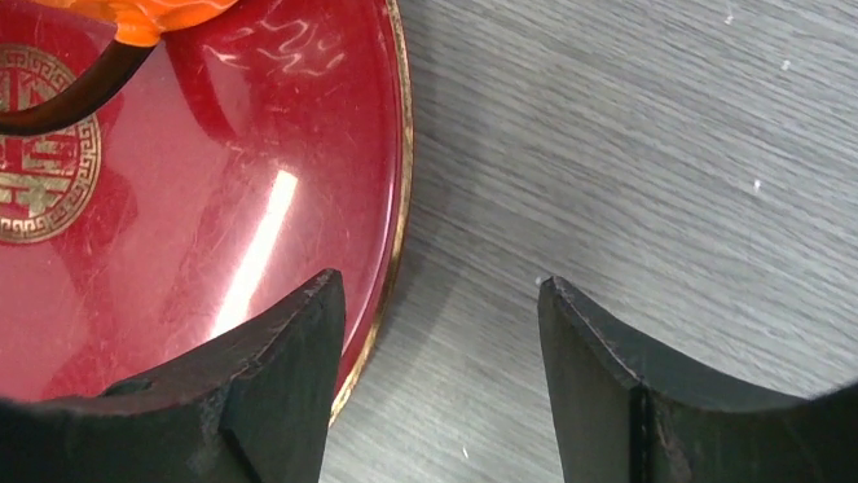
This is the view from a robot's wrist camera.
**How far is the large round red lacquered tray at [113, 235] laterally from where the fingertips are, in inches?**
left 4.6 inches

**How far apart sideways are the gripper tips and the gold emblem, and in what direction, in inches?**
left 6.0 inches

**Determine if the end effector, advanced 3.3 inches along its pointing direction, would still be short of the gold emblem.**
no

